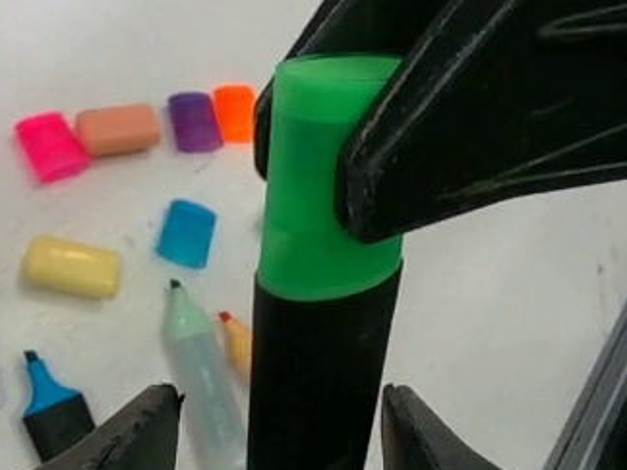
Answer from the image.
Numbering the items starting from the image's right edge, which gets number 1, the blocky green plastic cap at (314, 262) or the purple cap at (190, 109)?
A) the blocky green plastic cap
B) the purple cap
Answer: A)
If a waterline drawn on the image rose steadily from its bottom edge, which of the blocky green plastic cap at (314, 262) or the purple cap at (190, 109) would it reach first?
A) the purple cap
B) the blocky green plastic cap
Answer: B)
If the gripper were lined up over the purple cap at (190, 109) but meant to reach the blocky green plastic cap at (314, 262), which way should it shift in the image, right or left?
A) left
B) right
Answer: B)
